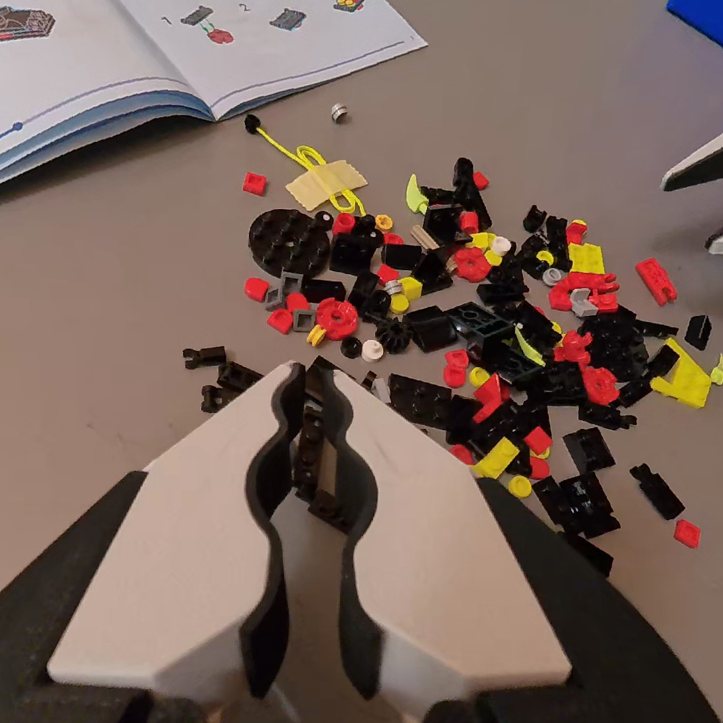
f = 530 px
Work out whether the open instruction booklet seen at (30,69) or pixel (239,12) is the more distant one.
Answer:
Pixel (239,12).
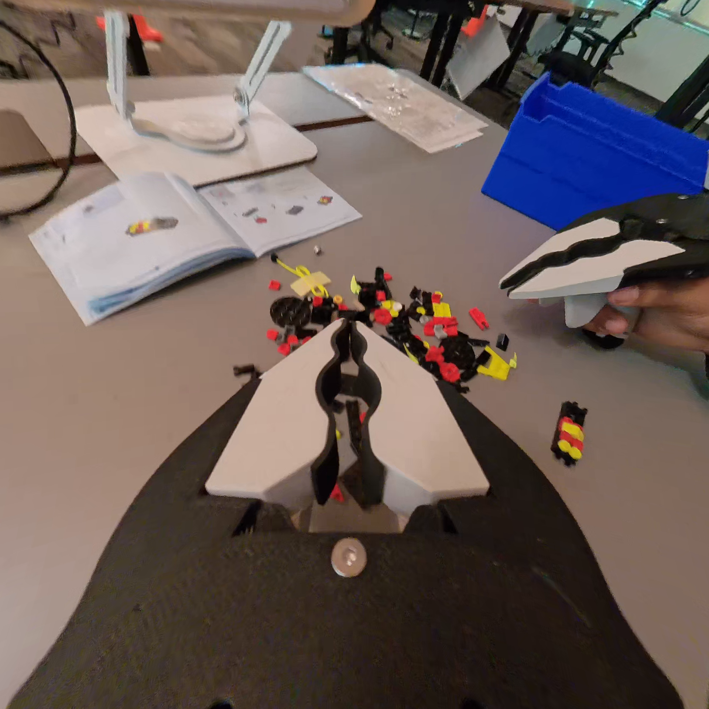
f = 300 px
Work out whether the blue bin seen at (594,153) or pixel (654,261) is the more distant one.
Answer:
The blue bin seen at (594,153).
